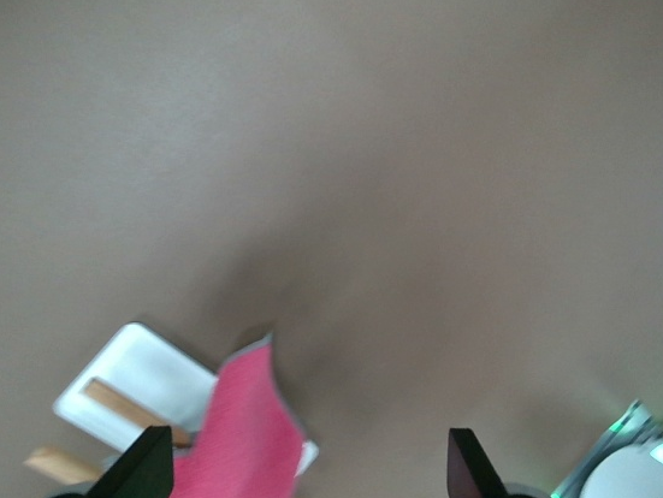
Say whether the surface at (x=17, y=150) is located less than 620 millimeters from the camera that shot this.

yes

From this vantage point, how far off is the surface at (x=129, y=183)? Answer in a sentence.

The surface at (x=129, y=183) appears at a camera distance of 416 millimeters.

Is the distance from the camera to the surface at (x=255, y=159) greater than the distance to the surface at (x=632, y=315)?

no

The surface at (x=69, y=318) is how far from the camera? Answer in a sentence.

In camera coordinates, the surface at (x=69, y=318) has a depth of 418 millimeters.

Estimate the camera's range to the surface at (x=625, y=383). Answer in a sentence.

The camera is separated from the surface at (x=625, y=383) by 614 millimeters.

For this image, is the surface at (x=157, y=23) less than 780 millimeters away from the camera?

yes

